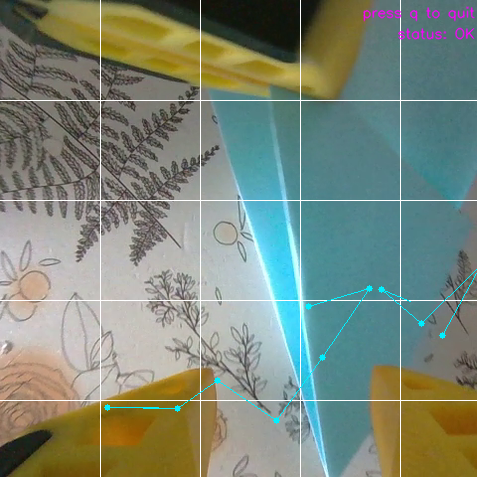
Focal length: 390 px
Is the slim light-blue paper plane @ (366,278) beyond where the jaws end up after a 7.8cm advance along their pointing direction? no
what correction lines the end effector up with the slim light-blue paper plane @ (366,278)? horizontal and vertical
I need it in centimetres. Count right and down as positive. 2.4, -0.8
